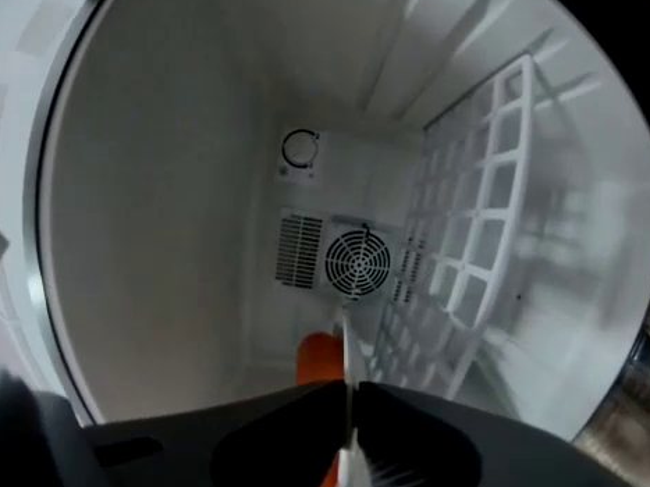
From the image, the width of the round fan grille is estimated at 3.0 inches.
